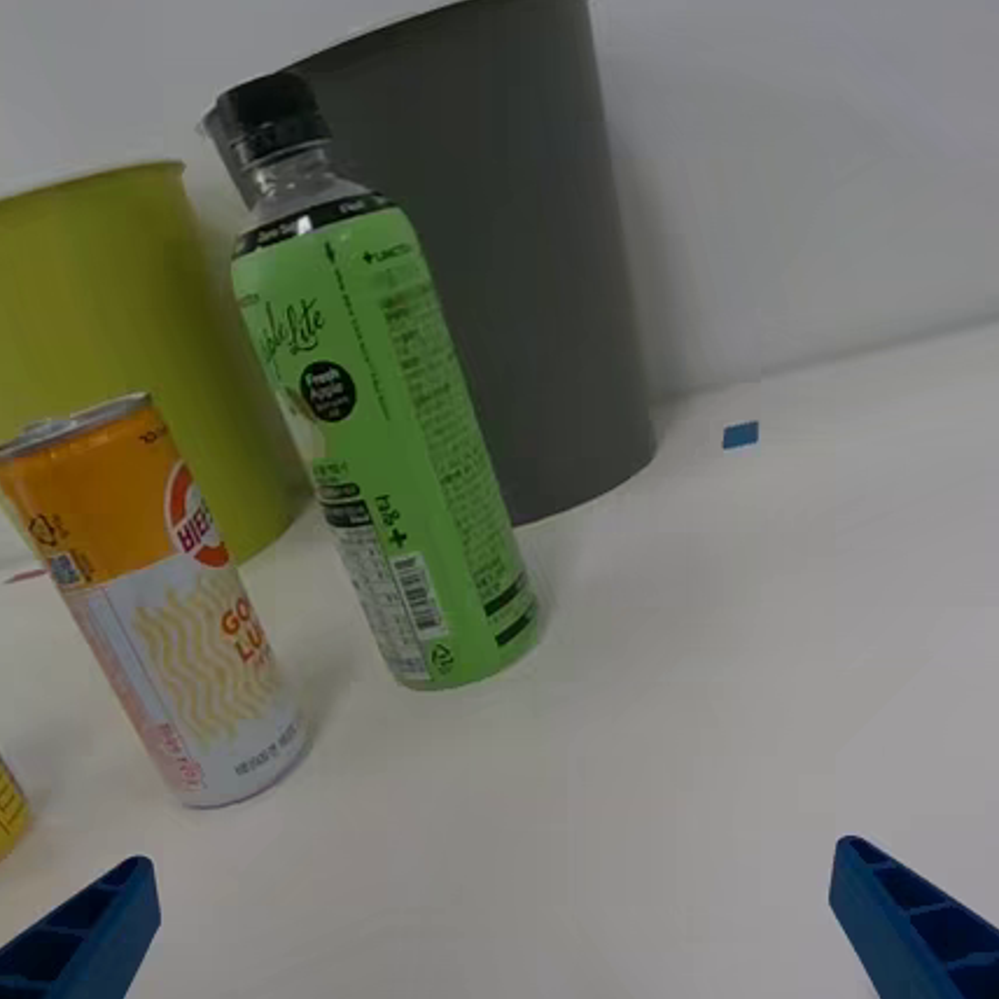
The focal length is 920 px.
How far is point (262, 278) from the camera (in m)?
0.283
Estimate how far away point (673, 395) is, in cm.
60.9
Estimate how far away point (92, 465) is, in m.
0.265
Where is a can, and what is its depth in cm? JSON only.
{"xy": [113, 510], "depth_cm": 27.1}
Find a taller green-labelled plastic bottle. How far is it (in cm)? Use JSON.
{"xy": [346, 313], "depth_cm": 28.3}
